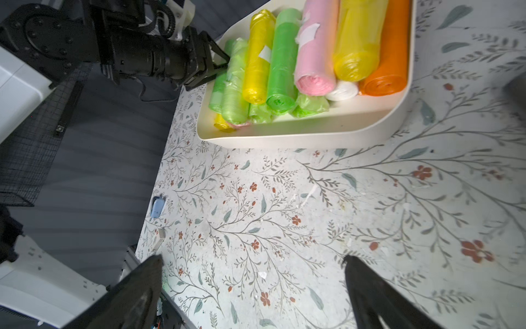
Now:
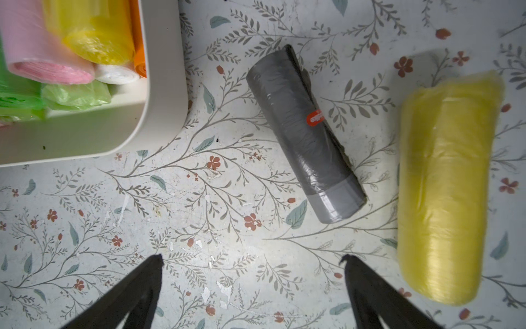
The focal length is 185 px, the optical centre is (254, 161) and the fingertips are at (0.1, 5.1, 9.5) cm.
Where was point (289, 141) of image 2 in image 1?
out of view
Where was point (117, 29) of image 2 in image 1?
[376, 52]
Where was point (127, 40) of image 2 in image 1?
[377, 60]
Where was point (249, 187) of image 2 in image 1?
[477, 208]
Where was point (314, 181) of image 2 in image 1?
out of view
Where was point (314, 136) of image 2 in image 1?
out of view
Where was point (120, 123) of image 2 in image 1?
[327, 128]
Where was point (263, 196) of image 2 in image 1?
[502, 225]
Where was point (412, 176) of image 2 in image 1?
out of view
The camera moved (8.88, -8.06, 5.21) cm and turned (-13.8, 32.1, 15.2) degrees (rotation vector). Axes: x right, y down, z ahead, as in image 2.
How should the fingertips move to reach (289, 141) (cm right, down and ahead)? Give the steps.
Match in image 1: out of view, so can't triangulate
Depth by eye ≈ 16.3 cm
Right of the camera ≈ 3.1 cm
Down from the camera ≈ -1.6 cm
From the fingertips = (right, down, depth) - fingertips = (3.1, -1.6, 16.3) - (0.1, 5.1, 9.5) = (3.0, -6.7, 6.8) cm
Is that point where the fingertips would close? no
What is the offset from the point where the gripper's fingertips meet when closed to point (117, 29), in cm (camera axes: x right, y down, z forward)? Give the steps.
Match in image 1: (376, 52)
Lens distortion: small
Corrected for the turn = (376, 52) rotated by (13.8, -32.1, -15.2) degrees = (231, -13)
Shift in x = 231 - 117 = 114 px
Pixels from centre = 231 - 254 = -23 px
Depth = (focal length × move right - pixels from centre × move ahead) / shift = (185 × 8.88 - (-23) × 5.21) / 114 = (1642.8 - (-119.83)) / 114 = 1762.63 / 114 = 15.5 cm
Right of the camera ≈ -11.6 cm
Down from the camera ≈ -10.4 cm
From the fingertips = (right, down, depth) - fingertips = (-11.6, -10.4, 15.5) - (0.1, 5.1, 9.5) = (-11.7, -15.5, 6.0) cm
Is that point where the fingertips would close? no
